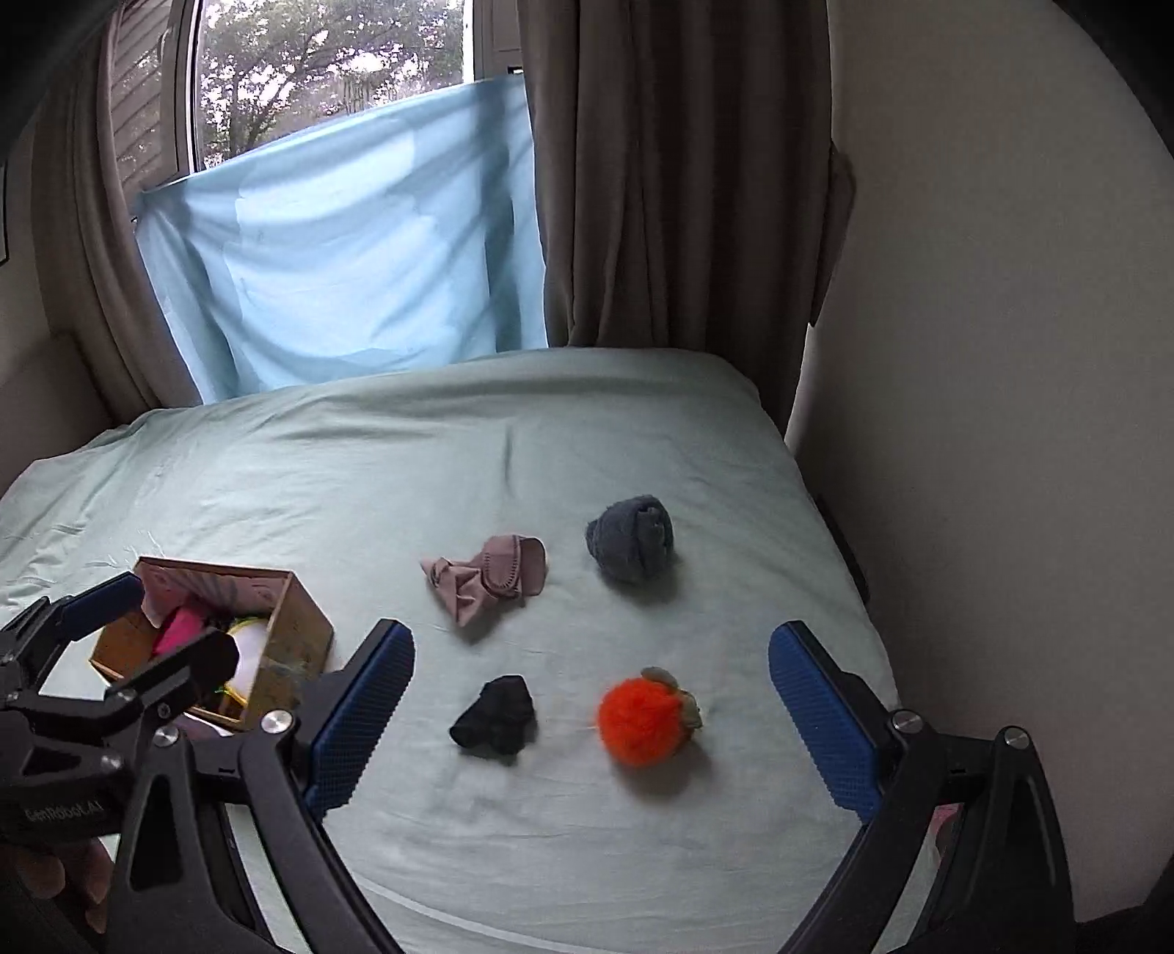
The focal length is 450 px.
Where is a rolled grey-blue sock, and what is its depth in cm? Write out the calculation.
Position in the image: (632, 537)
Edge pixels: (611, 504), (655, 580)
Apparent size = √((655 - 611)² + (580 - 504)²) = 88 px
True size ≈ 8.3 cm
Distance from the camera = focal length · true size / apparent size = 450 · 8.3 / 88 = 42.4 cm
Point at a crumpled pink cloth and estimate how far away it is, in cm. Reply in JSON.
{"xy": [488, 577], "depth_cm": 41.9}
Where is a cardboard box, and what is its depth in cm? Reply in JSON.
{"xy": [290, 645], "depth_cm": 32.2}
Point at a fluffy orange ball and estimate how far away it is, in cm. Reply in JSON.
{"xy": [643, 720], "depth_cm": 27.4}
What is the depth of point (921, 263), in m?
0.412
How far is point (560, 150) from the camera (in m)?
0.547
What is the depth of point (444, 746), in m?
0.321
